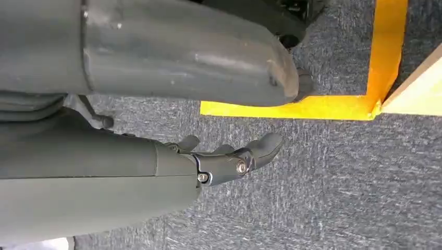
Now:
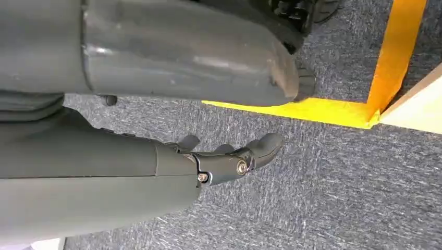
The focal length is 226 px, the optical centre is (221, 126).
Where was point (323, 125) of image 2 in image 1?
[325, 121]
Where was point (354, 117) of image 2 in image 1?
[356, 110]
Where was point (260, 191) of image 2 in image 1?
[271, 196]
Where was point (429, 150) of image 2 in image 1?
[436, 134]
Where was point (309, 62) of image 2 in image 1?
[303, 62]
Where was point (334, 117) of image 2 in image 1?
[336, 113]
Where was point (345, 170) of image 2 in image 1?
[355, 164]
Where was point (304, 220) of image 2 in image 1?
[320, 221]
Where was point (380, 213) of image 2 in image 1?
[397, 204]
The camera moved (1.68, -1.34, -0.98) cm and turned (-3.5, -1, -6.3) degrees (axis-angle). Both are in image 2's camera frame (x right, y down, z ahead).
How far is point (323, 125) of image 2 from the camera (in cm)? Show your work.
In image 1: (325, 121)
Lens distortion: small
With the camera's turn undone = (325, 121) rotated by (3.5, 1, 6.3) degrees = (331, 119)
Shift in x = 331 - 323 = 8 px, too small to triangulate
Depth by eye: about 57.8 cm
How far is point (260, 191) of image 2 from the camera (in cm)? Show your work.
In image 1: (271, 196)
Lens distortion: small
With the camera's turn undone = (271, 196) rotated by (3.5, 1, 6.3) degrees = (267, 187)
Shift in x = 267 - 260 = 7 px, too small to triangulate
Depth by eye: about 64.3 cm
